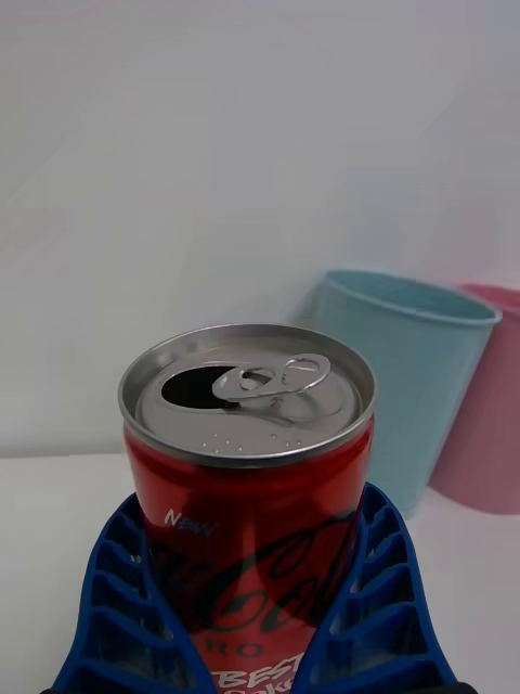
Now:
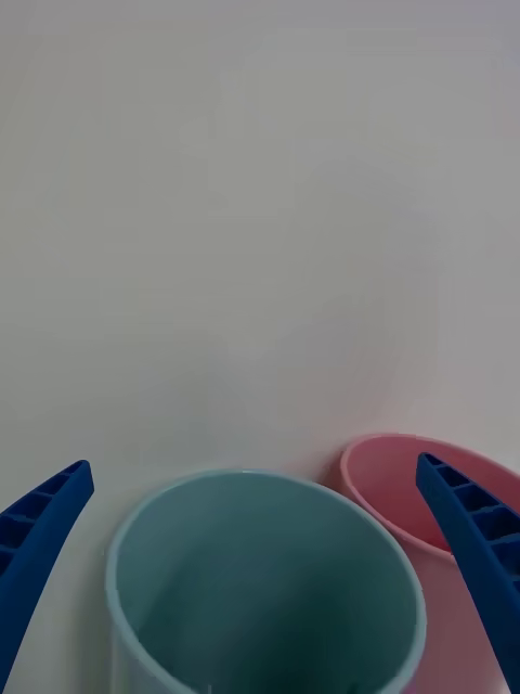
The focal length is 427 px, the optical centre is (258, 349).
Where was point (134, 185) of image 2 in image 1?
[355, 87]
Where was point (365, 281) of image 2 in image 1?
[485, 167]
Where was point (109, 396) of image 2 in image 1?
[323, 209]
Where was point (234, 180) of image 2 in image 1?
[408, 88]
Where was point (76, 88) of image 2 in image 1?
[337, 34]
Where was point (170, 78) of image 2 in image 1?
[382, 27]
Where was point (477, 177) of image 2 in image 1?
out of view
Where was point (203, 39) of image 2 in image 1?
[403, 4]
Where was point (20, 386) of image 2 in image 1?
[284, 192]
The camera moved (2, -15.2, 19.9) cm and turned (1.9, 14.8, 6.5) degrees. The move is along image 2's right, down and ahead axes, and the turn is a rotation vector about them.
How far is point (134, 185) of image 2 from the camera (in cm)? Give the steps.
Match in image 1: (355, 87)
Lens distortion: small
Without the rotation = (355, 87) rotated by (-1.9, -14.8, -6.5) degrees = (214, 107)
Shift in x = 214 − 134 = 80 px
Pixels from centre = 214 − 258 = -44 px
Depth = (focal length × move right − pixels from centre × move ahead) ÷ shift = (427 × 2 − (-44) × 19.9) ÷ 80 = (854 − (-875.6)) ÷ 80 = 1729.6 ÷ 80 = 21.6 cm
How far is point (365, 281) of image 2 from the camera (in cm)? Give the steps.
Match in image 1: (485, 167)
Lens distortion: small
Without the rotation = (485, 167) rotated by (-1.9, -14.8, -6.5) degrees = (338, 182)
Shift in y = 182 − 281 = -99 px
Pixels from centre = 182 − 349 = -167 px
Depth = (focal length × move down − pixels from centre × move ahead) ÷ shift = (427 × (-15.2) − (-167) × 19.9) ÷ (-99) = (-6490.4 − (-3323.3)) ÷ (-99) = -3167.1 ÷ (-99) = 32.0 cm
